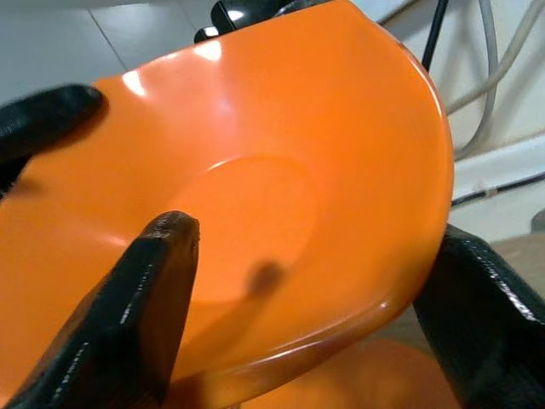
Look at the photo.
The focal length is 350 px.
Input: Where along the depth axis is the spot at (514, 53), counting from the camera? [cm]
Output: About 23.7 cm.
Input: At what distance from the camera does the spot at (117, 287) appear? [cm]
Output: The depth is 6.3 cm.
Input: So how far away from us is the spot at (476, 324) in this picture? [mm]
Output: Approximately 66 mm.
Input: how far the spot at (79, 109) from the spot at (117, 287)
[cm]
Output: 17.2 cm
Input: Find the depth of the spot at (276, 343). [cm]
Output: About 7.3 cm from the camera.
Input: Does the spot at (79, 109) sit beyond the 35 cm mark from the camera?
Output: no
